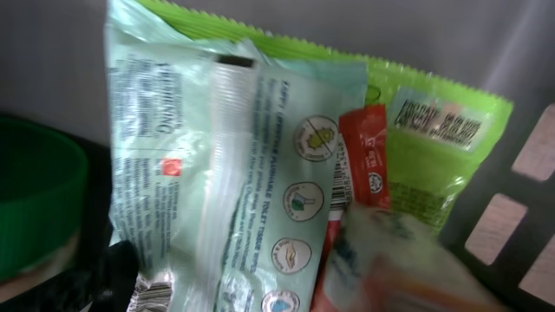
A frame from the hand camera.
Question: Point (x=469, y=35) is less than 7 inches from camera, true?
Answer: Yes.

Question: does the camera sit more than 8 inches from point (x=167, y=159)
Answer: No.

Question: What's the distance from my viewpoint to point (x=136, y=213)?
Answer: 3.7 inches.

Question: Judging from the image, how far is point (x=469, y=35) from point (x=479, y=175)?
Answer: 2.1 inches.

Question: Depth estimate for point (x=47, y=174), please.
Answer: 3.8 inches.

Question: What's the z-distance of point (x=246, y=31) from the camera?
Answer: 4.1 inches.

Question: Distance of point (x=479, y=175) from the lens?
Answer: 4.4 inches.

